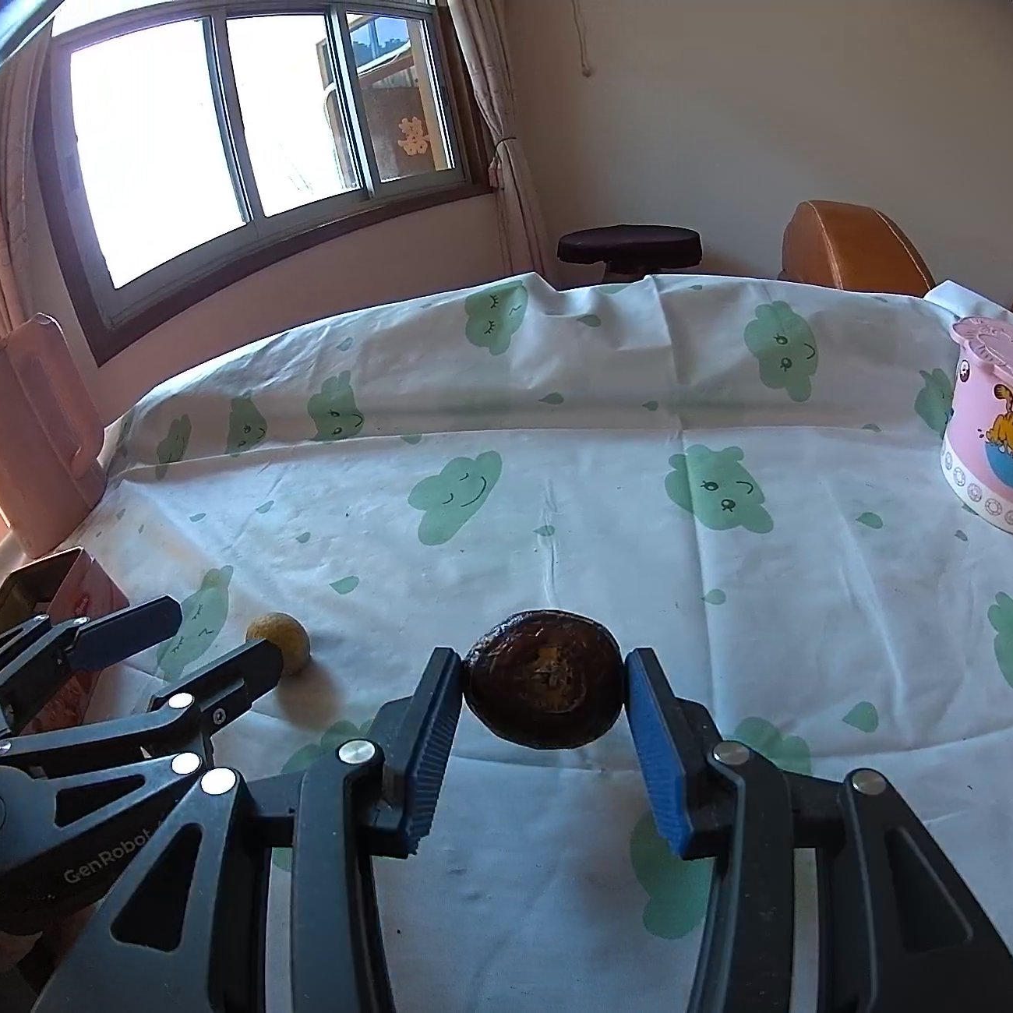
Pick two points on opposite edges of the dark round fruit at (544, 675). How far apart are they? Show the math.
Actual span ~ 3.6 cm
Edge pixels: (544, 610), (544, 748)
Span in pixels = 748 - 610 = 138 px
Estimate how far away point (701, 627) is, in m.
0.154
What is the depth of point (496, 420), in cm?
27.0
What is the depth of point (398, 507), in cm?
23.0
